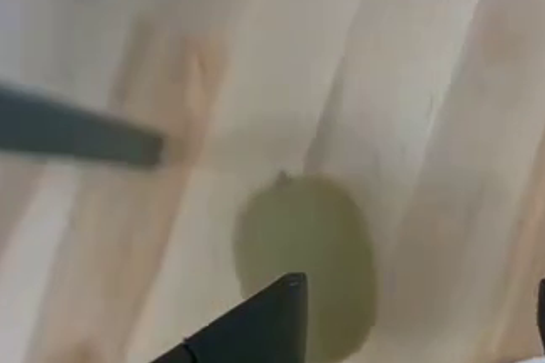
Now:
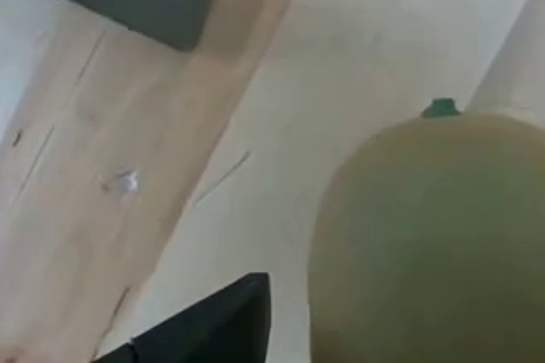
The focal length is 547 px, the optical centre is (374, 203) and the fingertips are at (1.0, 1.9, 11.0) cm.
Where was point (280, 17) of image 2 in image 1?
[199, 144]
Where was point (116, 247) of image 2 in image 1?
[130, 279]
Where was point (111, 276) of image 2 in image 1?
[129, 297]
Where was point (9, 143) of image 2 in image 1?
[70, 229]
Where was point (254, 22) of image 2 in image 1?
[187, 149]
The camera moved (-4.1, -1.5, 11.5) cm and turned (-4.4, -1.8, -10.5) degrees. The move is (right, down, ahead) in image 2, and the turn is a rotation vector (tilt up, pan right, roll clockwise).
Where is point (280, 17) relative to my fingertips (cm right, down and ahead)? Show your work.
Same point in image 1: (199, 144)
Lens distortion: small
Without the rotation = (199, 144) rotated by (4.4, 1.8, 10.5) degrees = (233, 72)
Shift in y = 72 - 17 = 55 px
Pixels from centre = 72 - 203 = -131 px
Depth = (focal length × move down - pixels from centre × move ahead) / shift = (547 × (-1.5) - (-131) × 11.5) / 55 = (-820.5 - (-1506.5)) / 55 = 686 / 55 = 12.5 cm
Right of the camera = (x - centre x) × depth / focal length = (280 - 374) × 12.5 / 547 = -2.1 cm
Down from the camera = (y - centre y) × depth / focal length = (17 - 203) × 12.5 / 547 = -4.3 cm
From the fingertips = (right, down, depth) - fingertips = (-2.1, -4.3, 12.5) - (1.0, 1.9, 11.0) = (-3.1, -6.2, 1.5) cm
Would the fingertips close on that exact spot? no
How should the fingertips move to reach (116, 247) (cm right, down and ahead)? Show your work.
Same point in image 1: (130, 279)
Lens distortion: small
Without the rotation = (130, 279) rotated by (4.4, 1.8, 10.5) degrees = (146, 193)
Shift in y = 193 - 247 = -54 px
Pixels from centre = 193 - 203 = -10 px
Depth = (focal length × move down - pixels from centre × move ahead) / shift = (547 × (-1.5) - (-10) × 11.5) / (-54) = (-820.5 - (-115)) / (-54) = -705.5 / (-54) = 13.1 cm
Right of the camera = (x - centre x) × depth / focal length = (116 - 374) × 13.1 / 547 = -6.2 cm
Down from the camera = (y - centre y) × depth / focal length = (247 - 203) × 13.1 / 547 = 1.1 cm
From the fingertips = (right, down, depth) - fingertips = (-6.2, 1.1, 13.1) - (1.0, 1.9, 11.0) = (-7.2, -0.8, 2.1) cm
Would the fingertips close on that exact spot? no
